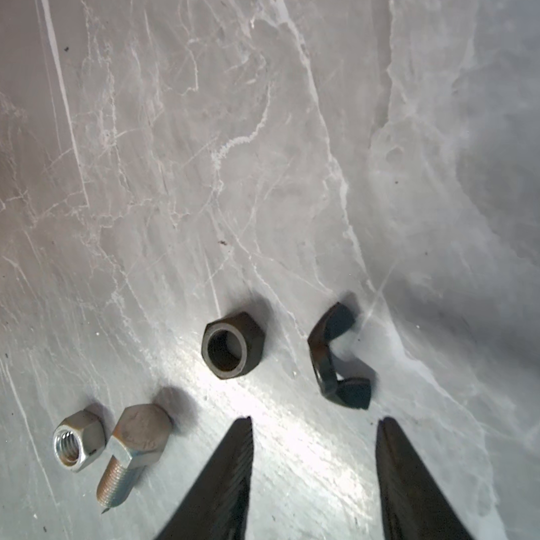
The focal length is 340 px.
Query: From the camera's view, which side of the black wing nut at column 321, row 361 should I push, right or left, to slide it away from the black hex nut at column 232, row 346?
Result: left
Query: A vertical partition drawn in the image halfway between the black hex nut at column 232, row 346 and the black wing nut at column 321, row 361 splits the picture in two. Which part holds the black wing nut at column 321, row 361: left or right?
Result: right
